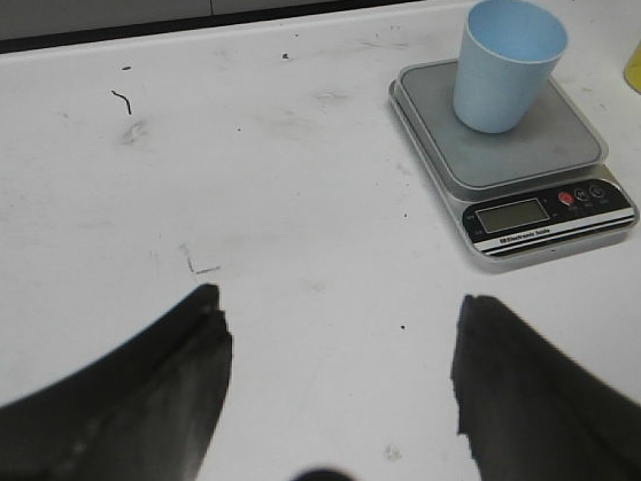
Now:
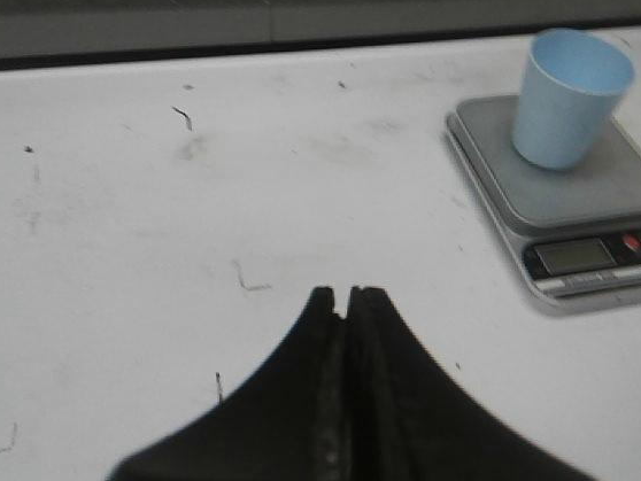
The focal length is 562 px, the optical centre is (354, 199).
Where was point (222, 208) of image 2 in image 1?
[168, 191]
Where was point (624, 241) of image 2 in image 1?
[559, 198]
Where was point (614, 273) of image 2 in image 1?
[548, 229]
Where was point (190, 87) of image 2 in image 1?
[128, 68]
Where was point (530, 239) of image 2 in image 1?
[469, 202]
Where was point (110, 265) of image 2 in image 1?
[59, 257]
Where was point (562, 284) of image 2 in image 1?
[499, 243]
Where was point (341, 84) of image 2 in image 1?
[285, 55]
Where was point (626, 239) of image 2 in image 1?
[561, 195]
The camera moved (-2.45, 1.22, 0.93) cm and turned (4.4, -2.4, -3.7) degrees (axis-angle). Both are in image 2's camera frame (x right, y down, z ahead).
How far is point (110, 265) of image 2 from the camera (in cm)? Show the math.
In image 1: (59, 257)
Lens distortion: small
Corrected for the turn = (59, 257) rotated by (-4.4, 2.4, 3.7) degrees = (81, 281)
Shift in x = 81 - 110 = -29 px
Pixels from centre = 81 - 354 = -273 px
Depth = (focal length · move right - pixels from centre · move ahead) / shift = (562 · (-2.45) - (-273) · 0.93) / (-29) = (-1376.9 - (-253.89)) / (-29) = -1123.01 / (-29) = 38.7 cm
